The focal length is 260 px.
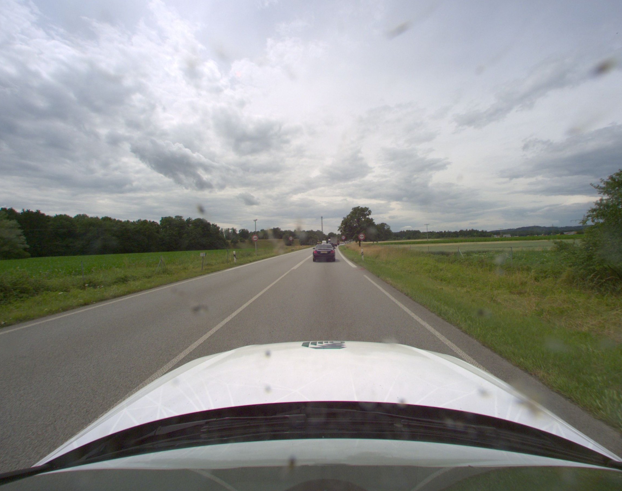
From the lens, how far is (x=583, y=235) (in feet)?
26.9

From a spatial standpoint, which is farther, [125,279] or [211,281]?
[125,279]

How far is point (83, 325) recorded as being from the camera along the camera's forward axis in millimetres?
5357

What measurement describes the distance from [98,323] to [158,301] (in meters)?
1.88

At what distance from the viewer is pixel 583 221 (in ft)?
25.0

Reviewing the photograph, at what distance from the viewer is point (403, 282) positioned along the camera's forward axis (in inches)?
358

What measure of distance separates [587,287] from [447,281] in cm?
411

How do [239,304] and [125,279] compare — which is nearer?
[239,304]

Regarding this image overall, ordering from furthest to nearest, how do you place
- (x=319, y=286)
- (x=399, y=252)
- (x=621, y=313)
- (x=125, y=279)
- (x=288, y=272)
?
(x=399, y=252)
(x=125, y=279)
(x=288, y=272)
(x=319, y=286)
(x=621, y=313)

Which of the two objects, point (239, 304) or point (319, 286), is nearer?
point (239, 304)

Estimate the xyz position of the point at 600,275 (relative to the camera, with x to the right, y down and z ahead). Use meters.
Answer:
(9.35, 0.94, 8.22)

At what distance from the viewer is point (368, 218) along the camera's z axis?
72524 mm

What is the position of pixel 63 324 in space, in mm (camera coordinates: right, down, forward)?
(-4867, 1535, 5395)

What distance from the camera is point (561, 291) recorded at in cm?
771

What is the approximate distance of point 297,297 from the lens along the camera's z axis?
7392 mm

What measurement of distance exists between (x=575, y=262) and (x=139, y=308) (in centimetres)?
1318

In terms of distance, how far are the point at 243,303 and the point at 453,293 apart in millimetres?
5709

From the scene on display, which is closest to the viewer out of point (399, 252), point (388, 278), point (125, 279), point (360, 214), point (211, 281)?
point (388, 278)

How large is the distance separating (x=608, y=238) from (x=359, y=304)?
24.1 ft

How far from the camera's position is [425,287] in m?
8.15

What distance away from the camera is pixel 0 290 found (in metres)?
9.64

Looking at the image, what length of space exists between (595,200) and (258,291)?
1013cm

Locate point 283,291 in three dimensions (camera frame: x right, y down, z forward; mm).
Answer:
(-869, 1430, 8301)
